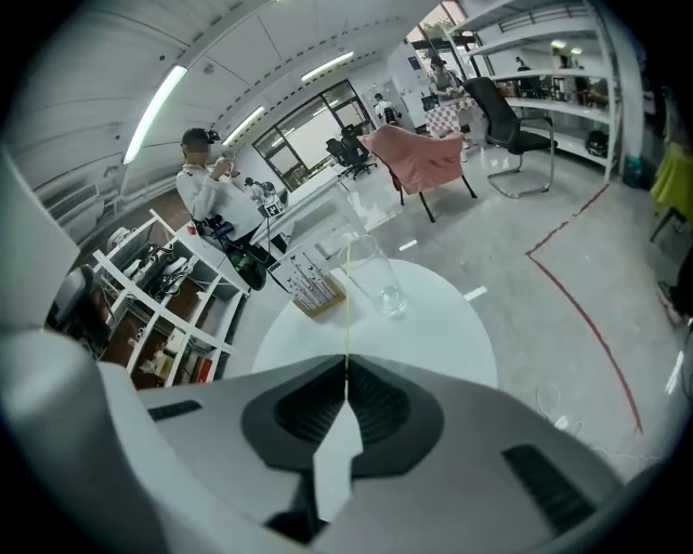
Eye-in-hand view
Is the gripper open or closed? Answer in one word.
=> Closed
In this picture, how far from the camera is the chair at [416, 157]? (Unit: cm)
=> ~94.7 centimeters
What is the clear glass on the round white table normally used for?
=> It is normally used for holding drinks.
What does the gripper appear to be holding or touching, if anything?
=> A thin, yellowish, stick-like item
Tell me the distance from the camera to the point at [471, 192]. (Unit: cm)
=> ~115.7 centimeters
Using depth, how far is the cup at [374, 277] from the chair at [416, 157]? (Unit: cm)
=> ~121.6 centimeters
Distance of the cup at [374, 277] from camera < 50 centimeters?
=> Yes
